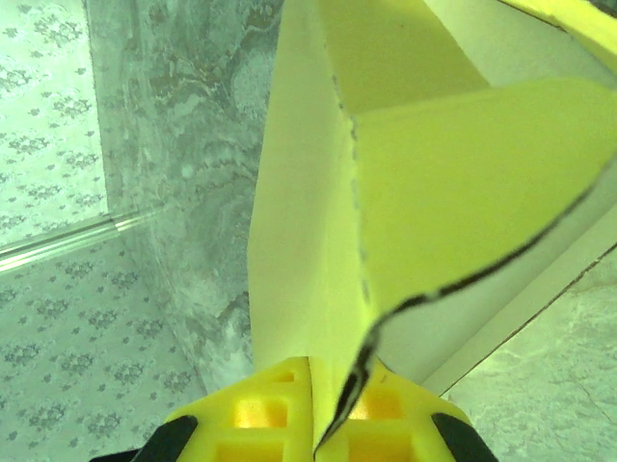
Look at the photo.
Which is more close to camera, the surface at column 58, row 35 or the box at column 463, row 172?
box at column 463, row 172
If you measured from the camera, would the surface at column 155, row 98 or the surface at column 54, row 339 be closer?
surface at column 155, row 98
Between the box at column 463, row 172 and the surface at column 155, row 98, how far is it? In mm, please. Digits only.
390
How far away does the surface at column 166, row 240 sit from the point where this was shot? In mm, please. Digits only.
524
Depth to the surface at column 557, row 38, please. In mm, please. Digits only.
118
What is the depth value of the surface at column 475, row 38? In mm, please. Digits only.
134
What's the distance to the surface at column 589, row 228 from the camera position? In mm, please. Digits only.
129
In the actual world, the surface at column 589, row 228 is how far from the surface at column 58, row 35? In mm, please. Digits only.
569
